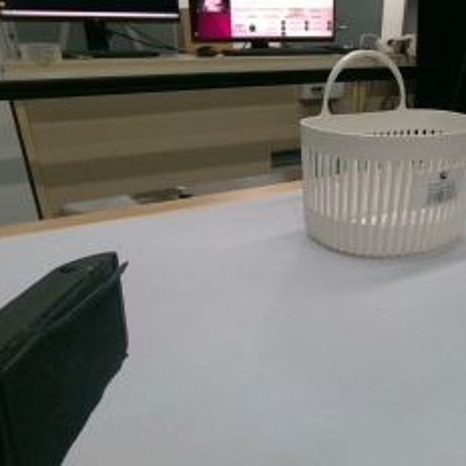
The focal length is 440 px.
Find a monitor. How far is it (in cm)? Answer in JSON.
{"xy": [258, 23], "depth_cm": 174.9}
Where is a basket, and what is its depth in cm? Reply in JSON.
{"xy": [390, 159], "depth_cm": 31.7}
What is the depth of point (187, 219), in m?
0.443
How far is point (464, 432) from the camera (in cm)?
19.7
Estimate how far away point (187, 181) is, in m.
1.553
